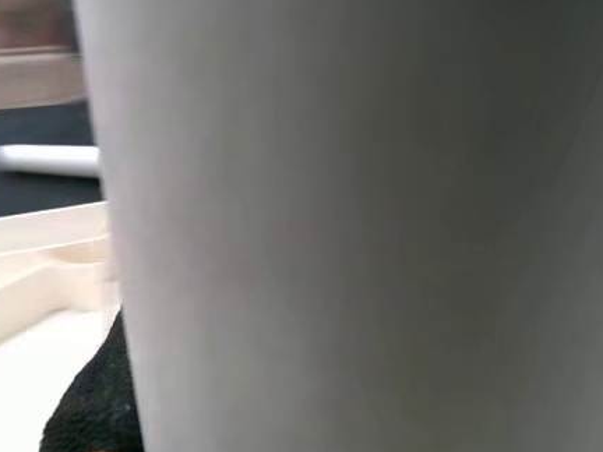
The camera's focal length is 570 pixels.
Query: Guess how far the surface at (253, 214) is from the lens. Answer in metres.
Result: 0.046
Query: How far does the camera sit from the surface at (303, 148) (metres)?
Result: 0.043
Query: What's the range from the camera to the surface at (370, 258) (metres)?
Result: 0.046
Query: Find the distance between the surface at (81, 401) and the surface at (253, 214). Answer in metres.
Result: 0.039
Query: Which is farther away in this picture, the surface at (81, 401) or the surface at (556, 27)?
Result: surface at (81, 401)
